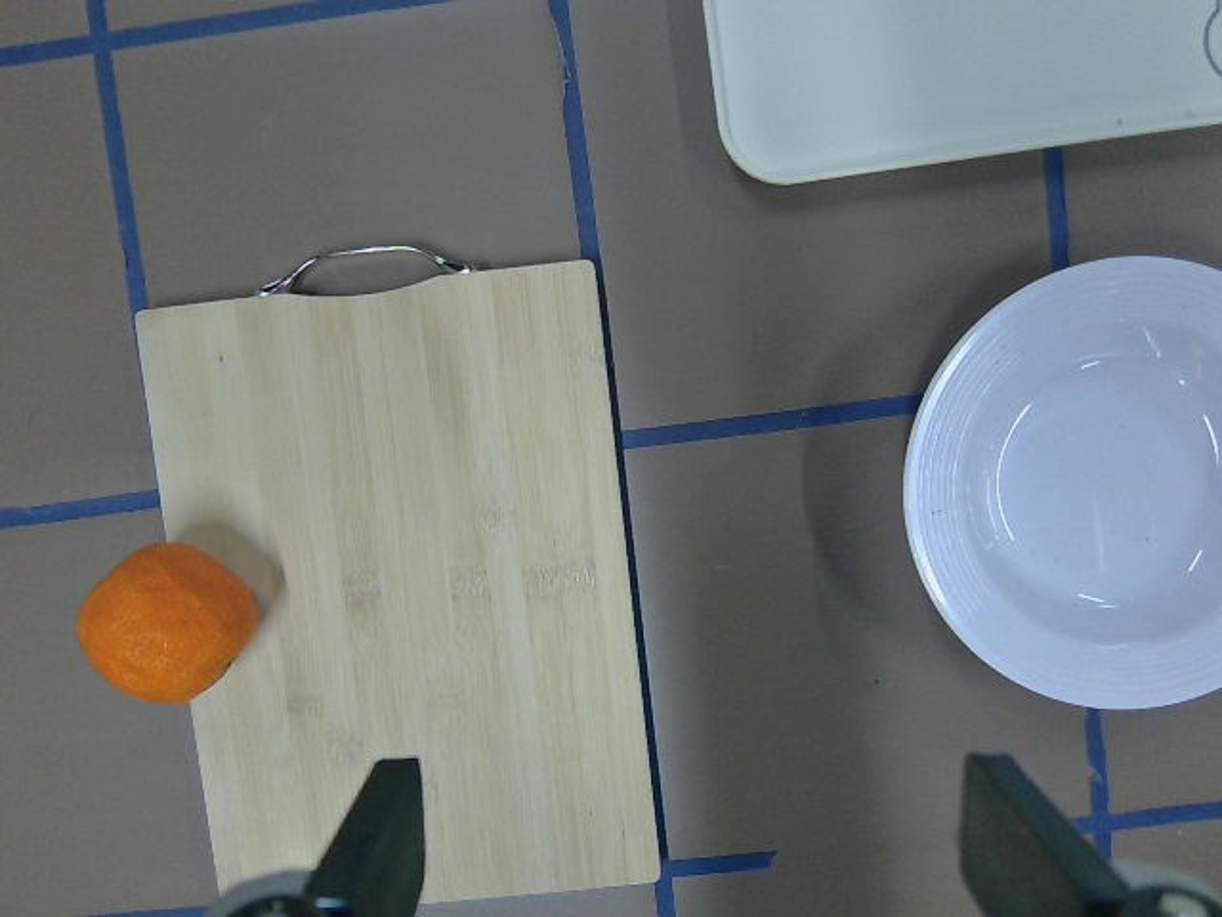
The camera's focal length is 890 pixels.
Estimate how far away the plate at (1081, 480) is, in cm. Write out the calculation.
Actual span ≈ 21.3 cm
Edge pixels: (1062, 270), (1062, 702)
Apparent span = 702 - 270 = 432 px
Distance = focal length * actual span / apparent span = 890 * 21.3 / 432 = 43.9 cm
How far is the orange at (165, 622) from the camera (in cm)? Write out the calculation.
Actual span ≈ 7.1 cm
Edge pixels: (108, 576), (225, 671)
Apparent span = sqrt((225 - 108)^2 + (671 - 576)^2) = 151 px
Distance = focal length * actual span / apparent span = 890 * 7.1 / 151 = 41.8 cm
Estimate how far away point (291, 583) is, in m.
0.48
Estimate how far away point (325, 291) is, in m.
0.47
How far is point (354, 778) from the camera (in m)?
0.48
